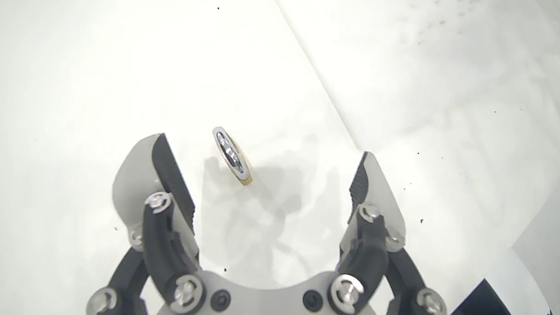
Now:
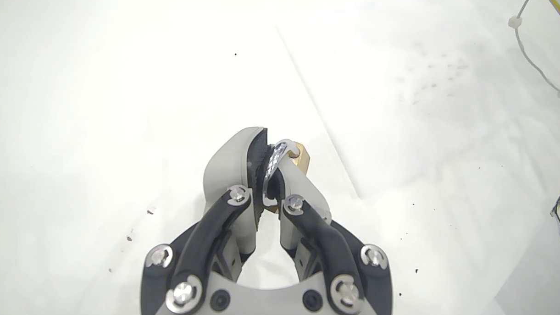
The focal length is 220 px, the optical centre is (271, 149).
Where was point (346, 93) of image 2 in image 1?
[340, 38]
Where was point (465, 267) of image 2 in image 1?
[477, 216]
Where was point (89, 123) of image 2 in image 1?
[82, 94]
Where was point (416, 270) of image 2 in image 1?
[421, 220]
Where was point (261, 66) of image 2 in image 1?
[246, 18]
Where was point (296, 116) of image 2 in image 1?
[286, 69]
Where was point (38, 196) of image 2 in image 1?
[46, 167]
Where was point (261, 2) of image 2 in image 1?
out of view
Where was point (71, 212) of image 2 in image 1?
[76, 179]
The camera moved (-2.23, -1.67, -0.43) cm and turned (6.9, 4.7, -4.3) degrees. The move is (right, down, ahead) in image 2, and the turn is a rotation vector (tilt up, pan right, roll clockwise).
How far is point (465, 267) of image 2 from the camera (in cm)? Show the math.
Same point in image 1: (477, 216)
Lens distortion: too large to triangulate
Depth by eye ~ 20.9 cm
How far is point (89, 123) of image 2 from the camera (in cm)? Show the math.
Same point in image 1: (82, 94)
Lens distortion: too large to triangulate
Depth by eye ~ 17.8 cm
